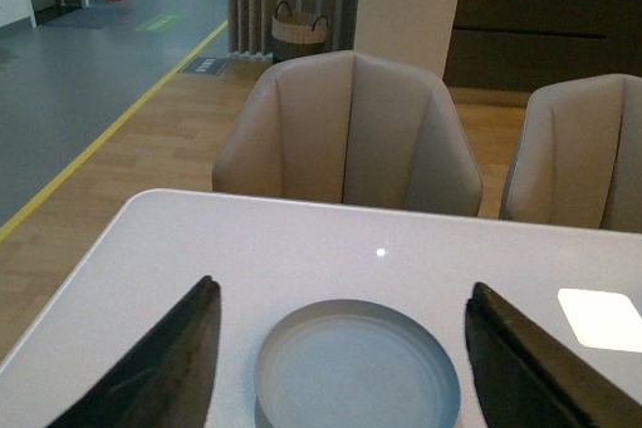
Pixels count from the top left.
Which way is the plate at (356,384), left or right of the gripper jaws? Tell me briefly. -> Right, that's it.
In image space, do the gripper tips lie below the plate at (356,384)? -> No.
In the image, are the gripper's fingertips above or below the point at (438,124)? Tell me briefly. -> In the image, the gripper's fingertips are below the point at (438,124).
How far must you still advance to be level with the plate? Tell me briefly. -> 26.0 cm.
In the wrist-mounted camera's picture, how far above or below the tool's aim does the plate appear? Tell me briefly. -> 35.1 cm down in the wrist view.
